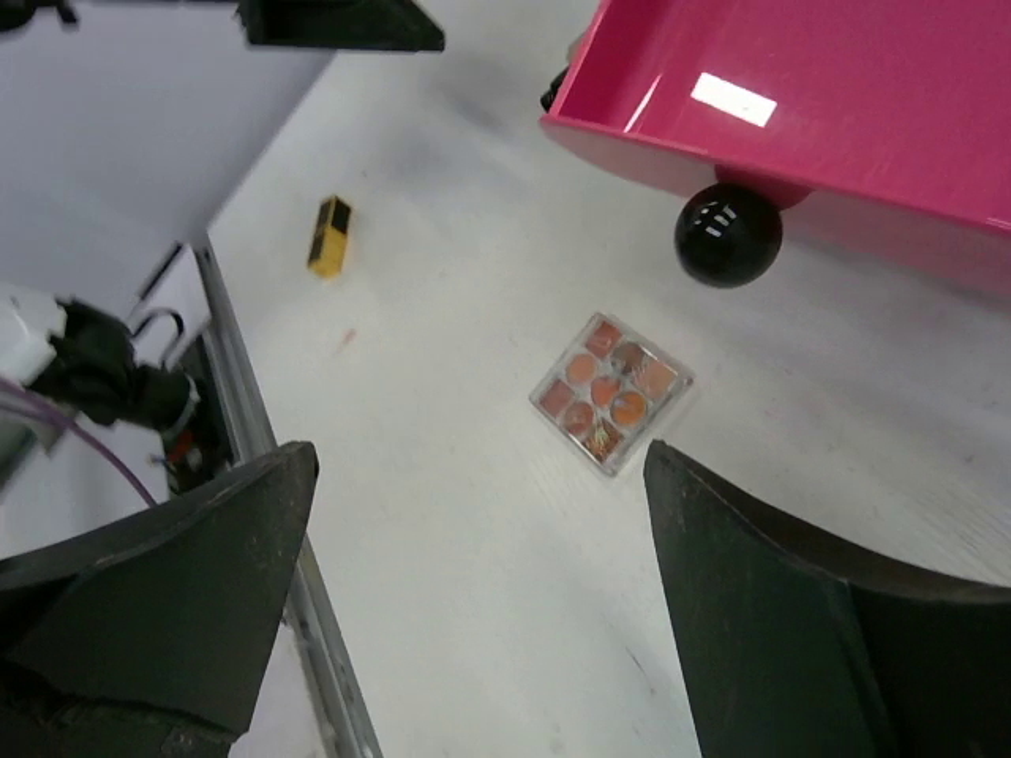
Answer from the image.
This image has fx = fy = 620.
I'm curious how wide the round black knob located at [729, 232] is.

29 millimeters.

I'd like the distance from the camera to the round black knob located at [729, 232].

174 millimeters.

